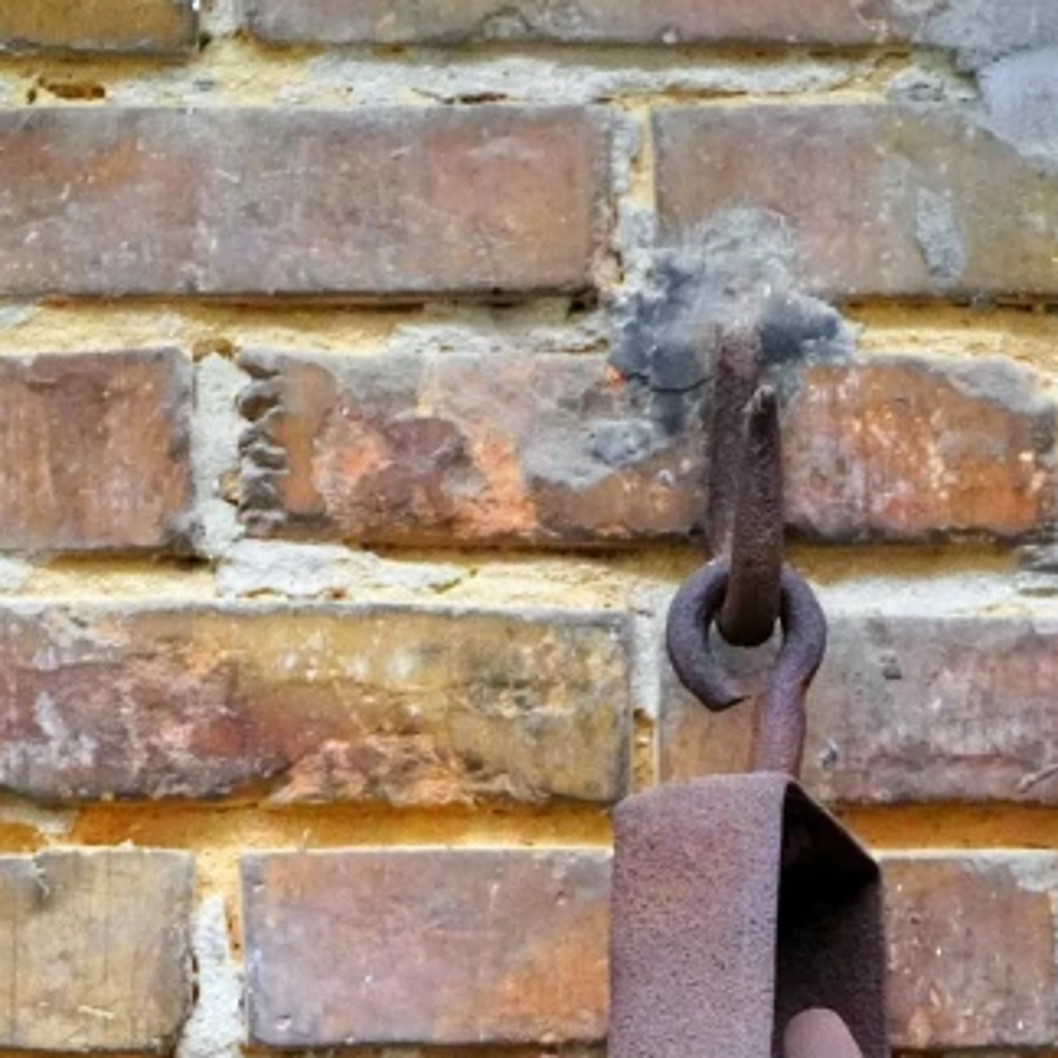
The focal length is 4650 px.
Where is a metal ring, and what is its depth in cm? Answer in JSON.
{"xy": [720, 677], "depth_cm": 125.2}
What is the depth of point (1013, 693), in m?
1.35
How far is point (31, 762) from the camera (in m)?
1.36
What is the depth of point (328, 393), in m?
1.36
